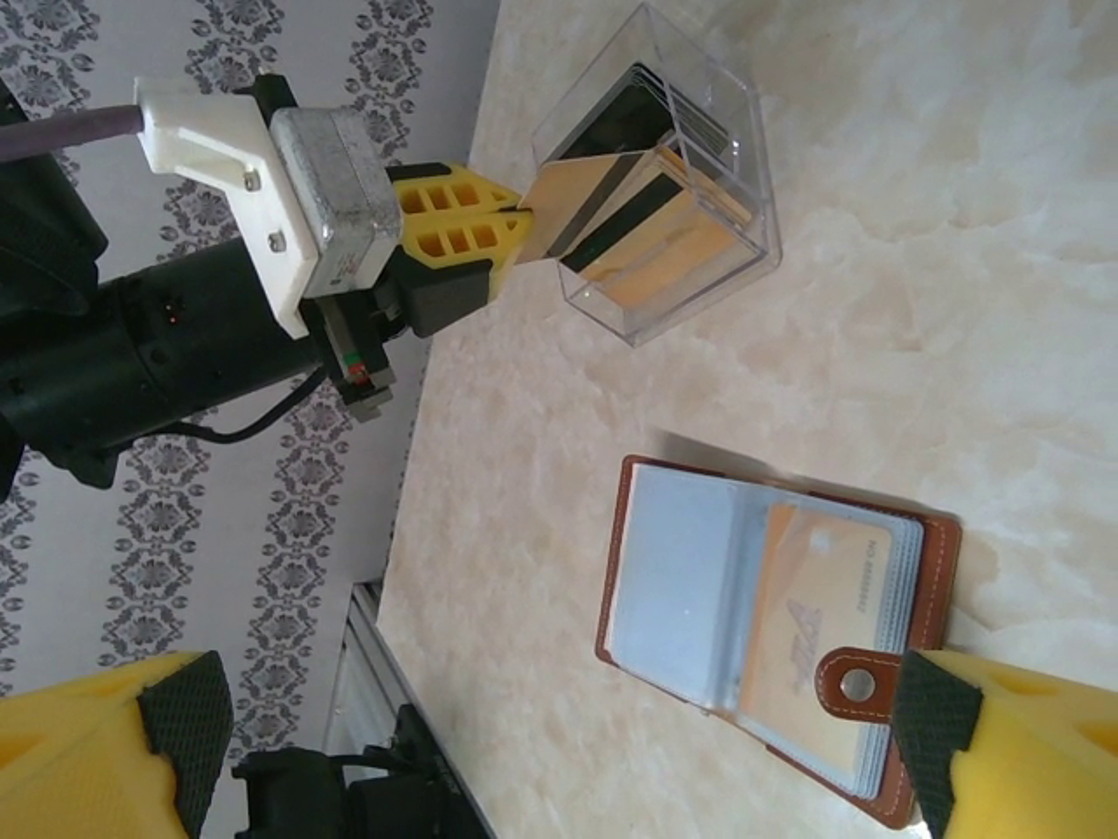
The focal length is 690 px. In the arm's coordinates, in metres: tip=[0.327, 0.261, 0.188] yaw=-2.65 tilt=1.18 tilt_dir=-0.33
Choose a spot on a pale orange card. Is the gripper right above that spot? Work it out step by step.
Pale orange card: at (821, 595)
Where the gripper would land: right of the picture
Gap right in the picture ≈ -0.084 m
Gap up in the picture ≈ 0.020 m
Picture right, in the arm's axes = (cos(yaw), sin(yaw)) = (cos(-2.65), sin(-2.65)) = (-0.882, -0.472)
Picture up, in the arm's axes = (-sin(yaw), cos(yaw)) = (0.472, -0.882)
Move = gap right × picture right + gap up × picture up = -0.084 × (-0.882, -0.472) + 0.020 × (0.472, -0.882) = (0.084, 0.022) m
Target = tip + move = (0.327, 0.261) + (0.084, 0.022) = (0.411, 0.283) m
Distance to move = √(0.084² + 0.022²) = 0.087 m
Lined up (within 0.02 m)? 0.087 ≥ 0.02, so no
